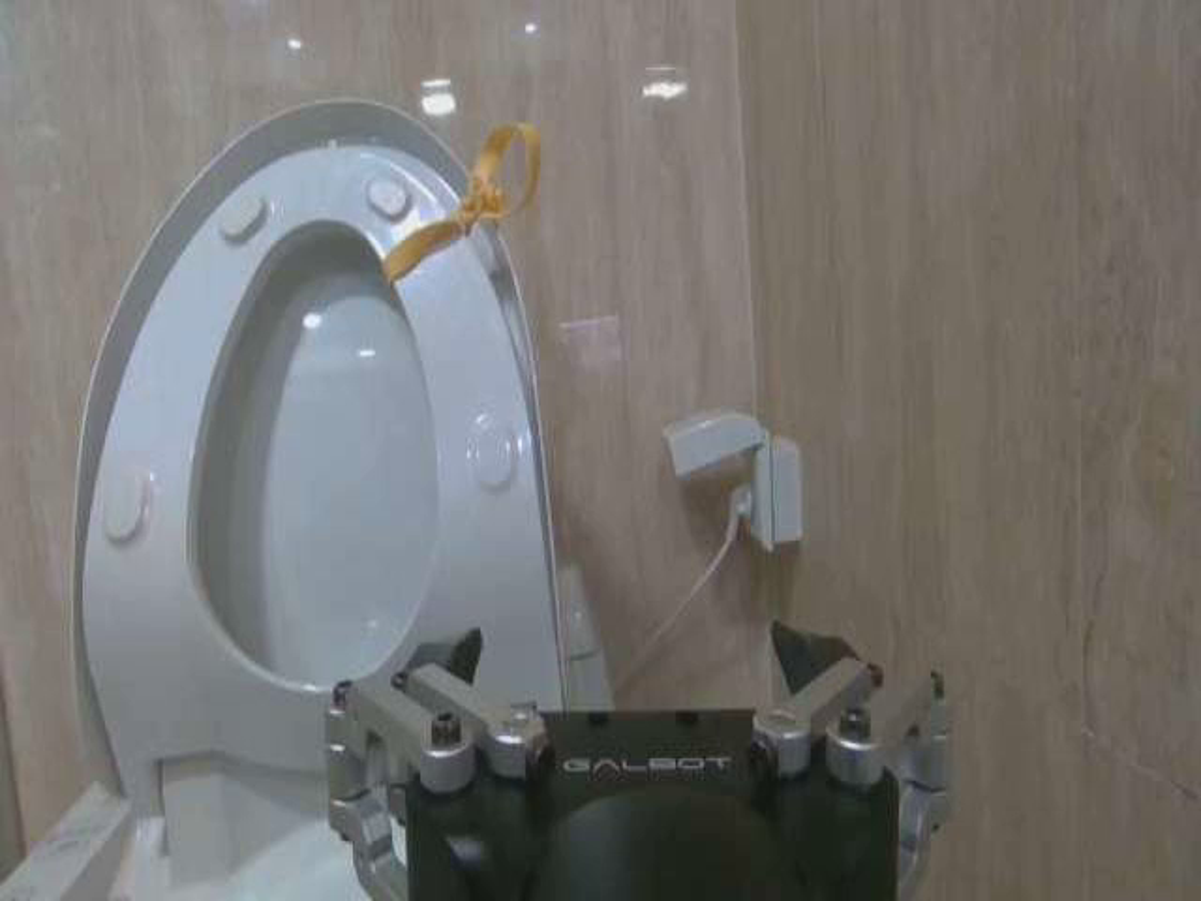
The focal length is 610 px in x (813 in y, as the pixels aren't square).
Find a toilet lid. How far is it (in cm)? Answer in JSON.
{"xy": [314, 488], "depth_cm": 54.9}
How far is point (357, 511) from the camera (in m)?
0.549
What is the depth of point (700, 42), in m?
0.819
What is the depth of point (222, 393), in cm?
51.5
